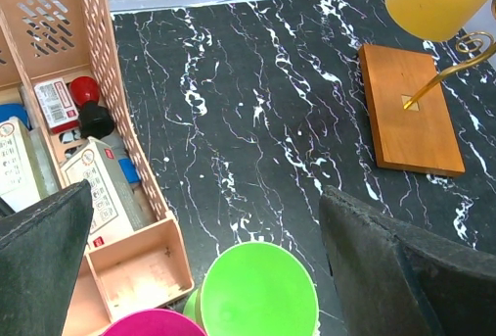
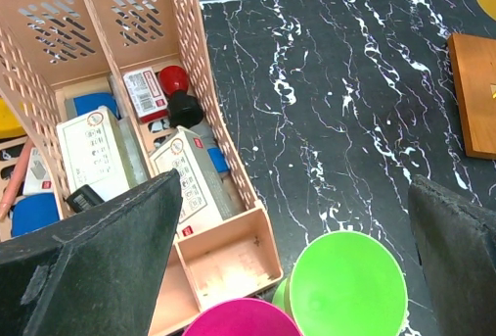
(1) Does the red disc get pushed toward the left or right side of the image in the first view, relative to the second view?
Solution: left
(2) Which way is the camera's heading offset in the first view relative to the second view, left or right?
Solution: right
